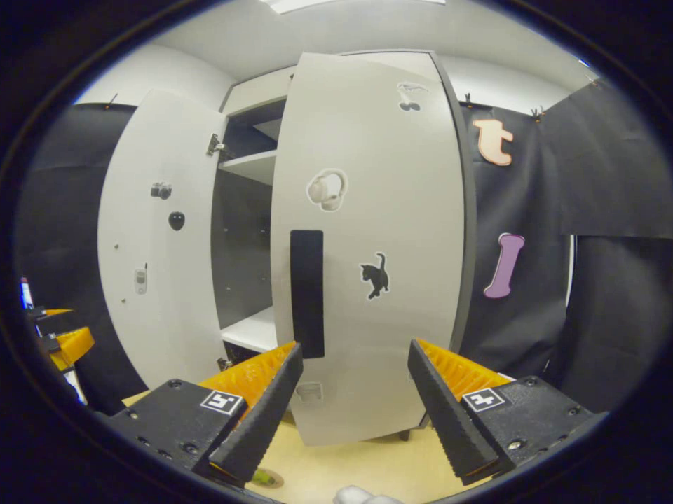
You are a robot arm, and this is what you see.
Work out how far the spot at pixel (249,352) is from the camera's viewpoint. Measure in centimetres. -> Approximately 54.0 centimetres.
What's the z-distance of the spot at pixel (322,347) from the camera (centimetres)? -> Approximately 30.6 centimetres.
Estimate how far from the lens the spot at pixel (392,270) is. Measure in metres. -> Approximately 0.292 metres.
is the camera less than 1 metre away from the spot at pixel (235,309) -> Yes.
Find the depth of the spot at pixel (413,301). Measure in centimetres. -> Approximately 29.0 centimetres.
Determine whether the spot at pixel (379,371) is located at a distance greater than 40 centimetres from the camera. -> No.
